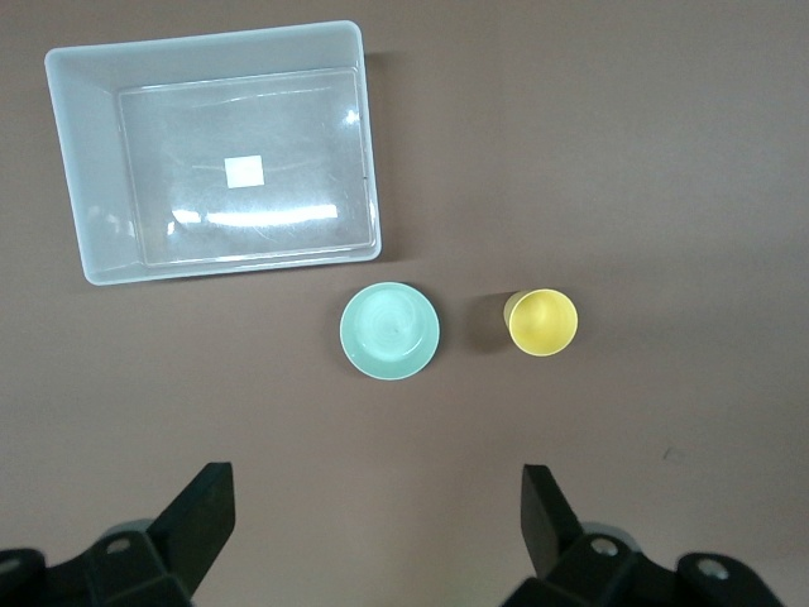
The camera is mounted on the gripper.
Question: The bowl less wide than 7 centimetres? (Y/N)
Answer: N.

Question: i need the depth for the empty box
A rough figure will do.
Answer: Approximately 52 centimetres.

